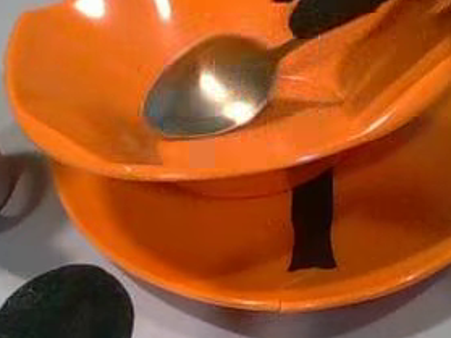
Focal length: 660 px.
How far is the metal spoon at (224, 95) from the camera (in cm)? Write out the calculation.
Actual span: about 4.3 cm
Endpoints: (224, 36), (224, 131)
Span in pixels = 131 - 36 = 95 px
Distance = focal length * actual span / span in pixels = 660 * 4.3 / 95 = 29.9 cm
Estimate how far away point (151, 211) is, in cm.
26.4
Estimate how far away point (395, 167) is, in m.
0.266
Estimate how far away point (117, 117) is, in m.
0.287
